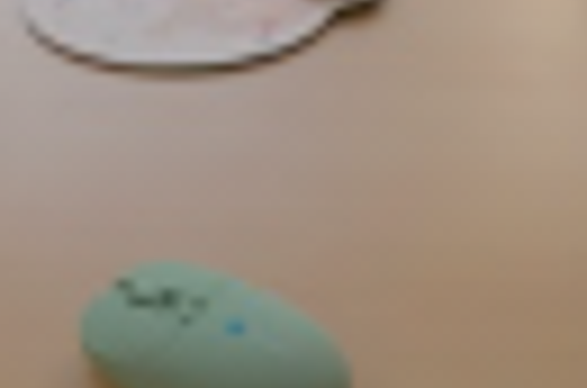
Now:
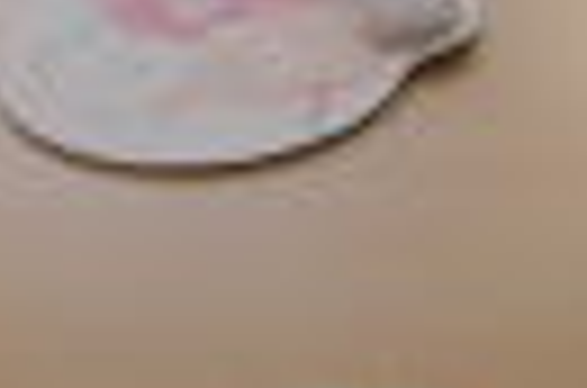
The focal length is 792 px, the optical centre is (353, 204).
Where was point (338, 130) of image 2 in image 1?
[278, 48]
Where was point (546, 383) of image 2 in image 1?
[413, 195]
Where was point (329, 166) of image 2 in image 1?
[273, 72]
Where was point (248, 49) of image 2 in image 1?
out of view
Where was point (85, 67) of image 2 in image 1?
[95, 6]
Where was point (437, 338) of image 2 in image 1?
[342, 168]
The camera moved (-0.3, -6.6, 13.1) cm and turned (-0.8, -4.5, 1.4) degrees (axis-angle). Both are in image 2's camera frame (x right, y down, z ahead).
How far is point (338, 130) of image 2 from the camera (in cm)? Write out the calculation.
Same point in image 1: (278, 48)
Lens distortion: small
With the camera's turn undone = (278, 48) rotated by (0.8, 4.5, -1.4) degrees = (336, 38)
Parallax in y = 38 - 130 = -92 px
Pixels from centre = 38 - 204 = -166 px
Depth = (focal length * move down - pixels from centre * move ahead) / parallax = (792 * (-6.6) - (-166) * 13.1) / (-92) = (-5227.2 - (-2174.6)) / (-92) = -3052.6 / (-92) = 33.2 cm
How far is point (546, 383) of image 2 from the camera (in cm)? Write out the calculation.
Same point in image 1: (413, 195)
Lens distortion: too large to triangulate
Depth: about 23.7 cm
